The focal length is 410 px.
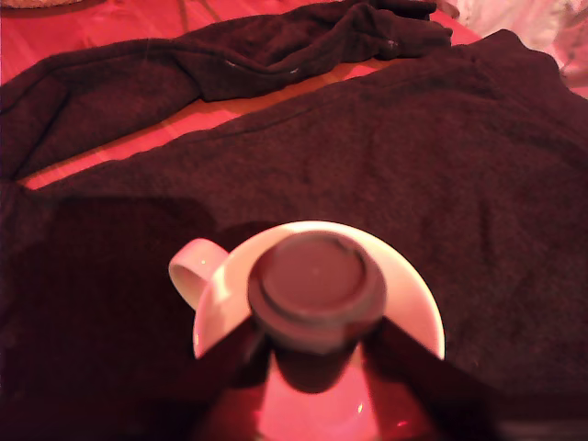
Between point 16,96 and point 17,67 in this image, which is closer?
point 16,96

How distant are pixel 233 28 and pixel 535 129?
0.841 feet

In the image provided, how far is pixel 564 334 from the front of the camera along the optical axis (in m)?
0.224

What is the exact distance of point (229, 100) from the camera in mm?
316

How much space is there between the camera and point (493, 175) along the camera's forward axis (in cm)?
28.8

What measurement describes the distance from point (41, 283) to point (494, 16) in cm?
57.3

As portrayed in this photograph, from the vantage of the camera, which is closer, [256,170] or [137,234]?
[137,234]

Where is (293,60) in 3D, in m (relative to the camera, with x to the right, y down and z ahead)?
(-0.002, -0.121, 0.307)

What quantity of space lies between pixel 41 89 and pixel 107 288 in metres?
0.143

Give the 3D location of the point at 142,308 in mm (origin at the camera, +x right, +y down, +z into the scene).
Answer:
(-79, 43, 214)

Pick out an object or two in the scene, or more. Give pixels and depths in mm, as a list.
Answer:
- handle (188, 270): 166 mm
- dark grey-brown coffee capsule (316, 286): 92 mm
- dark blanket (440, 156): 295 mm
- coffee cup (408, 302): 150 mm

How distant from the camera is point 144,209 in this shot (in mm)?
247

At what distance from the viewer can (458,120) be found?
1.045 feet

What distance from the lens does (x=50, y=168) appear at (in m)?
0.259

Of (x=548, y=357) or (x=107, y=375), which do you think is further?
(x=548, y=357)

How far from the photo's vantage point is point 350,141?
0.296 m

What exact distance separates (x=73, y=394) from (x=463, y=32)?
42.6 centimetres

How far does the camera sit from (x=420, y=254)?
0.805 feet
